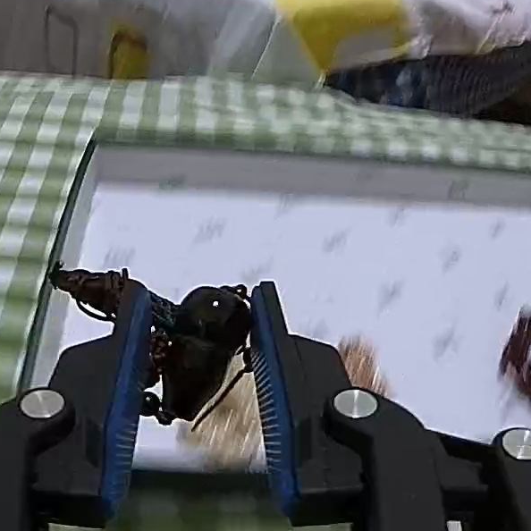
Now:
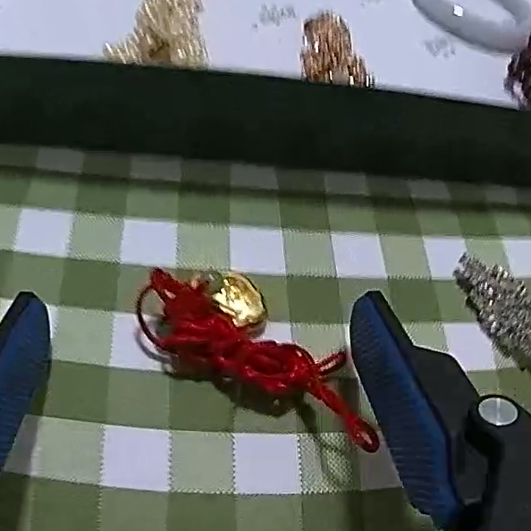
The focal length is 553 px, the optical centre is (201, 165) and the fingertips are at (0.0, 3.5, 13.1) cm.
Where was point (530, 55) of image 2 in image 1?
[520, 341]
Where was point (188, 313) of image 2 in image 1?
out of view
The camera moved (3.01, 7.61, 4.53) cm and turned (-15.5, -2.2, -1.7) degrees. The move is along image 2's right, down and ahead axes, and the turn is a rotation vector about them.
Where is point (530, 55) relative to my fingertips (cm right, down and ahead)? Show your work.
In image 1: (520, 341)
Lens distortion: too large to triangulate
Estimated depth: about 20.5 cm
Right of the camera: about 14.2 cm
Down from the camera: about -4.7 cm
Offset = (right, down, depth) - fingertips = (14.2, -4.7, 20.5) - (0.0, 3.5, 13.1) = (14.2, -8.2, 7.4) cm
Between the fingers? no
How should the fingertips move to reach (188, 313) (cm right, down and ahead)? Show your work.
In image 1: out of view, so can't triangulate
Estimated depth: about 11.7 cm
Right of the camera = (x - centre x) * depth / focal length = (188 - 201) * 11.7 / 553 = -0.3 cm
Down from the camera = (y - centre y) * depth / focal length = (313 - 165) * 11.7 / 553 = 3.1 cm
Offset = (right, down, depth) - fingertips = (-0.3, 3.1, 11.7) - (0.0, 3.5, 13.1) = (-0.3, -0.4, -1.4) cm
Between the fingers? yes
